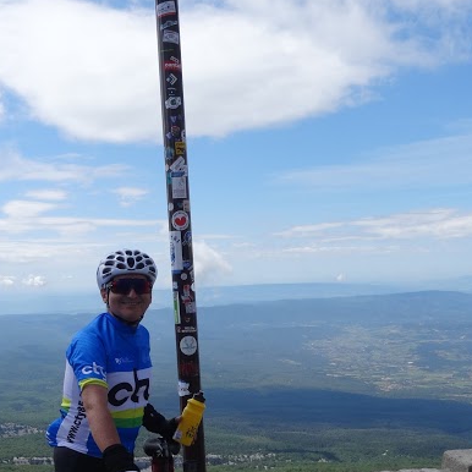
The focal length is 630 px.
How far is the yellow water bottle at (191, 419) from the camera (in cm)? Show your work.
Edge pixels: (200, 393), (180, 446)
Physical size ≈ 26.2 cm
Apparent size = √((200 - 180)² + (446 - 393)²) = 57 px
Distance from the camera = focal length · physical size / apparent size = 630 · 26.2 / 57 = 289.6 cm
